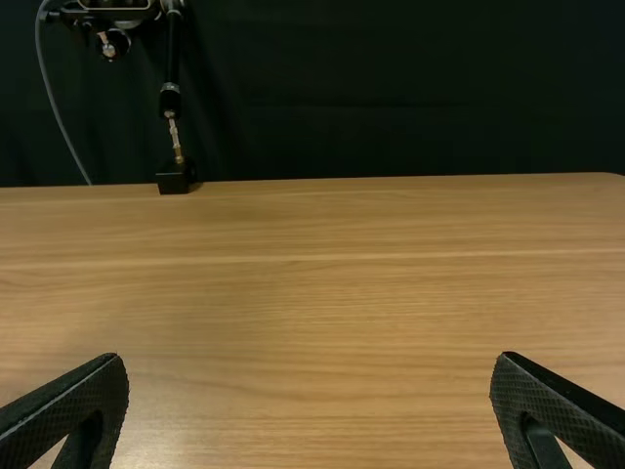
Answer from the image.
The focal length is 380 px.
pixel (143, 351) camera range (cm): 31.1
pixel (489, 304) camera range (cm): 34.4
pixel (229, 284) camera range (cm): 38.4
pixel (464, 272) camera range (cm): 38.7
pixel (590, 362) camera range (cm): 28.3
